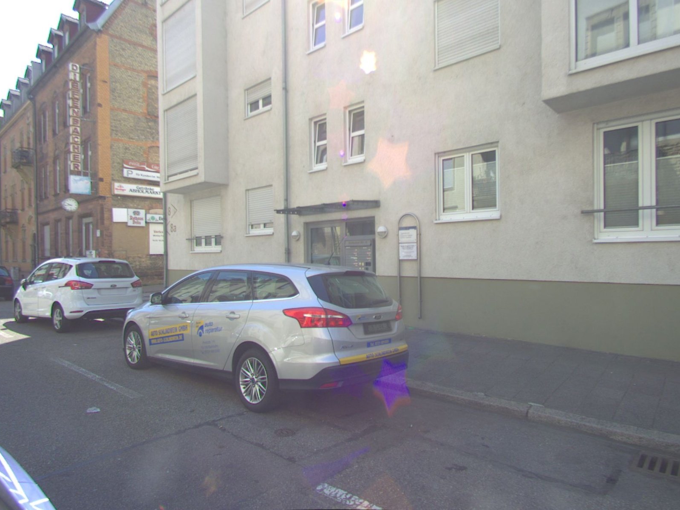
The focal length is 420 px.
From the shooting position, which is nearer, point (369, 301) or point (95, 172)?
point (369, 301)

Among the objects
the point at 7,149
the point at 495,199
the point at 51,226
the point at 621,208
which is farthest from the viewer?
the point at 7,149

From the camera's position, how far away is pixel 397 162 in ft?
27.5

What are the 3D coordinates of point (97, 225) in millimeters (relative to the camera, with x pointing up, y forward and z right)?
(1386, 20118, -11497)

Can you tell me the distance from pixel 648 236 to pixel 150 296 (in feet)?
22.0

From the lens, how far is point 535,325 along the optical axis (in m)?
6.69

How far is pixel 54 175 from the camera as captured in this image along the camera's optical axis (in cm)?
2498

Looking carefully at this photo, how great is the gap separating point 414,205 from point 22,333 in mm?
8762

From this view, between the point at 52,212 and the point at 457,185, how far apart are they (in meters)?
26.0

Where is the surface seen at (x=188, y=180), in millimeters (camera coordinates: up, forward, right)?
(2139, 12491, -4447)

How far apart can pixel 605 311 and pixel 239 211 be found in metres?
9.21

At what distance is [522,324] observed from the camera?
6781 mm

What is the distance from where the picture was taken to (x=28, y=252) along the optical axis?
29334 mm

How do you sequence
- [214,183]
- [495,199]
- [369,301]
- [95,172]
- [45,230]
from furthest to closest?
[45,230], [95,172], [214,183], [495,199], [369,301]

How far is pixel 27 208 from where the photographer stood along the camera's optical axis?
2870 cm

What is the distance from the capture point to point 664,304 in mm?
5579

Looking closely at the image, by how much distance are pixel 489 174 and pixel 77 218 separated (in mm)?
18985

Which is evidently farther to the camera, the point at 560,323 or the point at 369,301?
the point at 560,323

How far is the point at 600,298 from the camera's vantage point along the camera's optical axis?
19.8 feet

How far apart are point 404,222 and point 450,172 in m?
1.24

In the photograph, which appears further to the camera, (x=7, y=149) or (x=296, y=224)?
(x=7, y=149)

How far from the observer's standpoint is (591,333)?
617 centimetres

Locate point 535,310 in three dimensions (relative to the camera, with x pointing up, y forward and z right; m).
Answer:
(-0.84, 6.67, 3.08)
